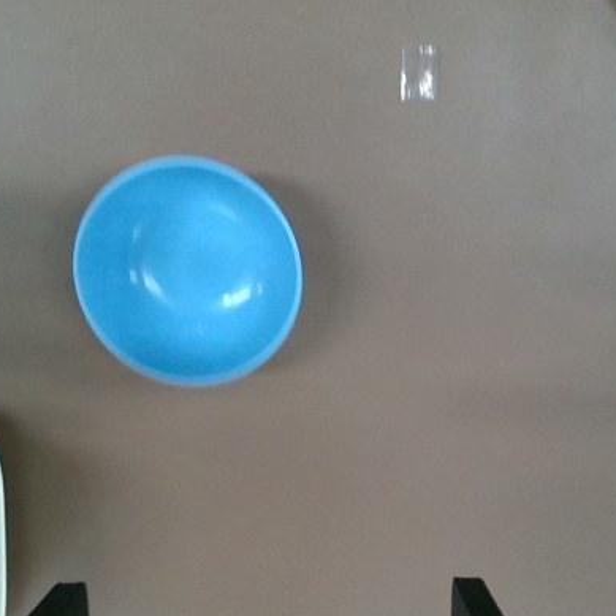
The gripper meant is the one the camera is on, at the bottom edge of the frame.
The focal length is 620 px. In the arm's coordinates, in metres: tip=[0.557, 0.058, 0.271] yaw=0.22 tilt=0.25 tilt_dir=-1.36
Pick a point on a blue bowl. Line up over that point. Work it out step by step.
Blue bowl: at (189, 274)
Where the gripper would land: (296, 313)
Offset right in the picture ≈ -0.071 m
Offset up in the picture ≈ 0.031 m
Picture right, in the arm's axes = (cos(yaw), sin(yaw)) = (cos(0.22), sin(0.22)) = (0.976, 0.218)
Picture up, in the arm's axes = (-sin(yaw), cos(yaw)) = (-0.218, 0.976)
Move = offset right · picture right + offset up · picture up = -0.071 · (0.976, 0.218) + 0.031 · (-0.218, 0.976) = (-0.076, 0.015) m
Target = tip + move = (0.557, 0.058) + (-0.076, 0.015) = (0.481, 0.073) m
Length of the move = √((-0.076)² + 0.015²) = 0.077 m
Lined up already (within 0.02 m)? 0.077 ≥ 0.02, so no
